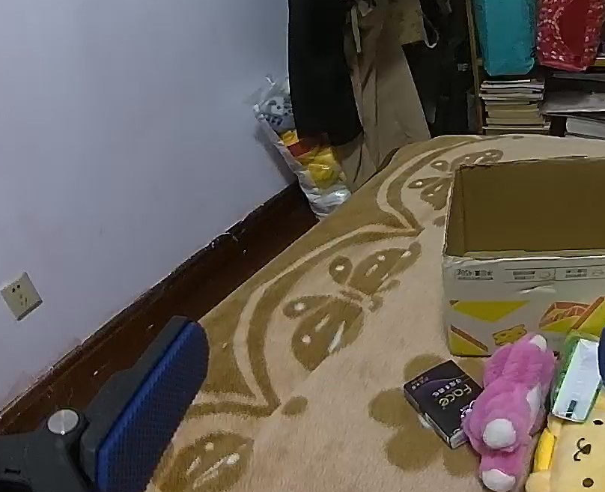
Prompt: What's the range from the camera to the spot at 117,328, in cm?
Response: 118.8 cm.

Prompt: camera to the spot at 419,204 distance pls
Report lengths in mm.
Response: 626 mm.

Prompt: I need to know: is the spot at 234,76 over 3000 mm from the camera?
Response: No.

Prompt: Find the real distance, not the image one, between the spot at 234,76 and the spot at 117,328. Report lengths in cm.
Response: 80.4 cm.

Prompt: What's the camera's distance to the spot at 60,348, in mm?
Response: 1079 mm.

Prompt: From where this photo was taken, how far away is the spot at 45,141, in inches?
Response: 38.6 in.

